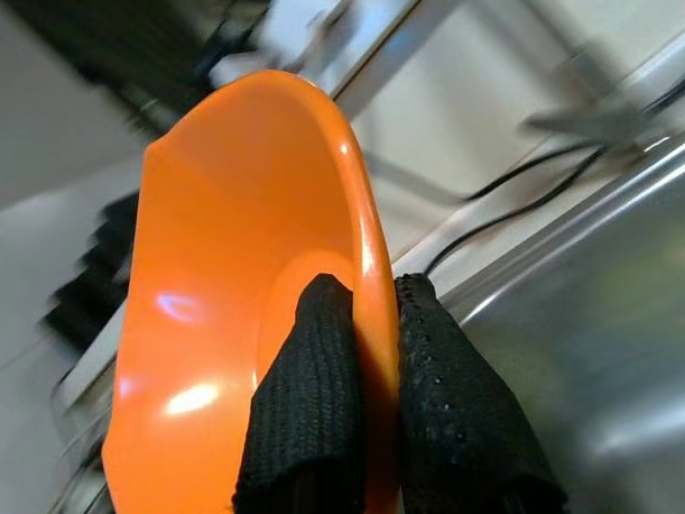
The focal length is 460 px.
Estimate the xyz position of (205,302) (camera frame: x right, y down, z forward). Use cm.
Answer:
(-6.5, 2.1, 20.8)

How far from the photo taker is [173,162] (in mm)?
190

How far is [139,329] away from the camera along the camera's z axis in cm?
21.1

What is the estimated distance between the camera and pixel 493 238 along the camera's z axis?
1.394 ft

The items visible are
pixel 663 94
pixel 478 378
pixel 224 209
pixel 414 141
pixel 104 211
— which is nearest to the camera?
pixel 478 378

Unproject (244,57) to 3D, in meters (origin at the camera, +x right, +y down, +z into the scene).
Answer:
(-0.097, -0.197, 0.434)

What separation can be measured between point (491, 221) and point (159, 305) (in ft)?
1.04

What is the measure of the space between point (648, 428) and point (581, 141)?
0.23 meters

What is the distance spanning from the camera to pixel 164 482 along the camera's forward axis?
0.19 metres

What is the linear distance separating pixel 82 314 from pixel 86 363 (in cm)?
9.0

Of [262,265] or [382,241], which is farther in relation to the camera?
[262,265]

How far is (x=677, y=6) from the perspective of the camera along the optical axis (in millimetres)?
328

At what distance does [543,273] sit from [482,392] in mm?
304

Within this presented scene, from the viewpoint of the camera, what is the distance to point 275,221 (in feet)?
0.58

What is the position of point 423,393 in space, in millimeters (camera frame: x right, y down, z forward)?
(11, 19, 62)

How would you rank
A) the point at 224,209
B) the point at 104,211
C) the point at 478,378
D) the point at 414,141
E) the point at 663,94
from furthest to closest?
the point at 104,211
the point at 414,141
the point at 663,94
the point at 224,209
the point at 478,378

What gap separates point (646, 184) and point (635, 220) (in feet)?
0.08

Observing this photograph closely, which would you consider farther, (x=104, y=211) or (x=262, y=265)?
(x=104, y=211)

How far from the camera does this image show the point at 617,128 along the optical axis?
29.2 centimetres

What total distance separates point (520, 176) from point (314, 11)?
9.10 inches

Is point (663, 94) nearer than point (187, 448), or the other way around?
point (187, 448)

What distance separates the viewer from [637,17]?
33.5cm

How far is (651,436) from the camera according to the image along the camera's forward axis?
0.34m
